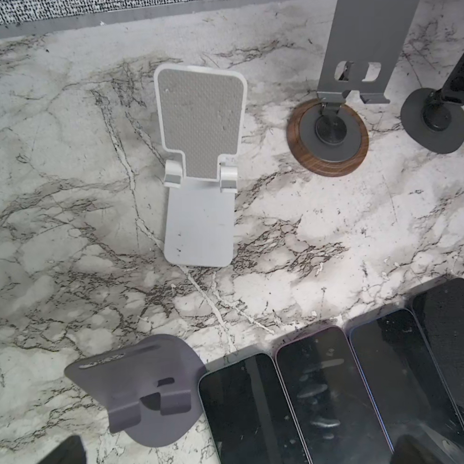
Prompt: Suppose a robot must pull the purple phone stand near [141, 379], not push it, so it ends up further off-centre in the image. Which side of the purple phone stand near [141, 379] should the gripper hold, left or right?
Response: left

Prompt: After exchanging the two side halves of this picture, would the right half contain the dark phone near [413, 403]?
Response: no

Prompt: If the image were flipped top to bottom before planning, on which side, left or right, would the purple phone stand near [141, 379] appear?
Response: left

